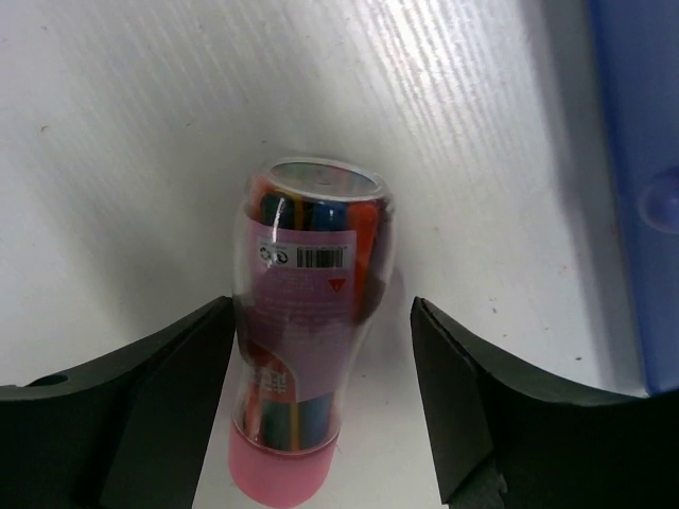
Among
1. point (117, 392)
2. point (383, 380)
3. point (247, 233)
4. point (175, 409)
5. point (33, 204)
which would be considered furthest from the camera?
point (383, 380)

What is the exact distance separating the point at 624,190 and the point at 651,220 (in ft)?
0.117

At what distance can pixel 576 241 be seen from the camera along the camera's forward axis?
157mm

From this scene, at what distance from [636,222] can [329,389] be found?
12.3 cm

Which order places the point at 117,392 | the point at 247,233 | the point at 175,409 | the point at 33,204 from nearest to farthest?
1. the point at 117,392
2. the point at 175,409
3. the point at 247,233
4. the point at 33,204

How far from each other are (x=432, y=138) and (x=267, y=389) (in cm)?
9.9

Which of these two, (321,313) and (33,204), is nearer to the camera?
(321,313)

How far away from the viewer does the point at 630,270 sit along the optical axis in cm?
16.1

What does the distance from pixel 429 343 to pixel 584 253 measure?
0.082 meters

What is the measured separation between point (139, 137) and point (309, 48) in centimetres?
6.3

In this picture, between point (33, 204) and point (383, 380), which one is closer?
point (33, 204)

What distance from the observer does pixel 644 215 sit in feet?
0.379

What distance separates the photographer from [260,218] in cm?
11.3

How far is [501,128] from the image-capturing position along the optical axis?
0.455 ft

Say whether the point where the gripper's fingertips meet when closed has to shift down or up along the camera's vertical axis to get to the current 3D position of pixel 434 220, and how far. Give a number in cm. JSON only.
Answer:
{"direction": "up", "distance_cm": 3.1}

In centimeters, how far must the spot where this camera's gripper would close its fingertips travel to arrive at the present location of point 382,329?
3.4

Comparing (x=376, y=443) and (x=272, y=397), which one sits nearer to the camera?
(x=272, y=397)

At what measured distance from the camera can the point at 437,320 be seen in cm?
12.0

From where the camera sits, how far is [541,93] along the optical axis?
0.134 m

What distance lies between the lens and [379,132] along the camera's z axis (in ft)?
0.453

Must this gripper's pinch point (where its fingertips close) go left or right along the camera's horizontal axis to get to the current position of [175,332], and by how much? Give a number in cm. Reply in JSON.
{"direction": "left", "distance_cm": 3.6}

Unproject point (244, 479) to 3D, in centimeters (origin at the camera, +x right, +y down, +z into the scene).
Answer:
(-3.5, 8.1, 15.3)

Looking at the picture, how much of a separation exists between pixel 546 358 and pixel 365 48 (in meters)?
0.146

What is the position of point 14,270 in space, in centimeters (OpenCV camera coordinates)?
(-12.3, 0.4, 15.5)

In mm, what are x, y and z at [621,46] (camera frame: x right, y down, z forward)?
(83, -63, 121)

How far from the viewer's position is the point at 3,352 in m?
0.170

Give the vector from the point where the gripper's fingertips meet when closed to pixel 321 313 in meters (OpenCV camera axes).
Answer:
(0.001, -0.001, -0.029)
